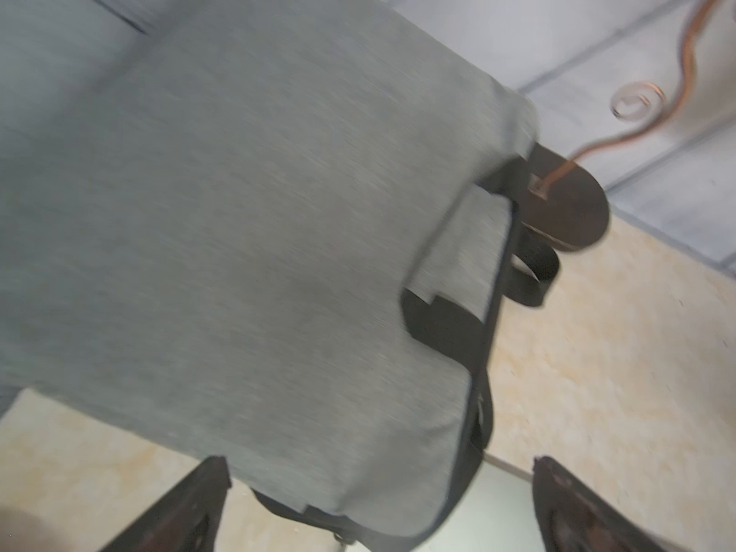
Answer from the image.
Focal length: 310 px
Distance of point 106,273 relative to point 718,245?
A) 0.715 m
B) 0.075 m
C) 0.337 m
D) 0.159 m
A) 0.715 m
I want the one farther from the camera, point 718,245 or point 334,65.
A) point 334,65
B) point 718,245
B) point 718,245
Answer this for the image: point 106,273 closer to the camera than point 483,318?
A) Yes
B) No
A) Yes
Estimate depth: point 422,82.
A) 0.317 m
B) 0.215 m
A) 0.317 m
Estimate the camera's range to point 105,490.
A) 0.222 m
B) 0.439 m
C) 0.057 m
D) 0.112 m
A) 0.222 m
